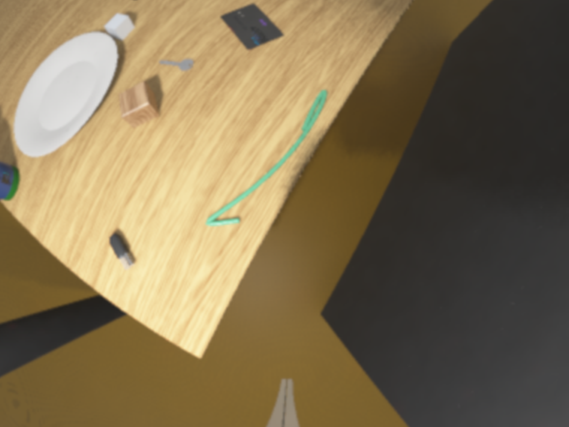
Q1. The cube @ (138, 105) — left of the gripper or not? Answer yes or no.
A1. Yes.

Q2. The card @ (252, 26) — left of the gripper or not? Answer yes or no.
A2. Yes.

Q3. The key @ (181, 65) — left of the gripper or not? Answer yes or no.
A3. Yes.

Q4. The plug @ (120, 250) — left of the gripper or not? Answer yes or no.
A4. Yes.

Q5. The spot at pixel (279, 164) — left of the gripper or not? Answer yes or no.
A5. Yes.

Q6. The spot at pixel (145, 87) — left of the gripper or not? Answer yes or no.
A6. Yes.

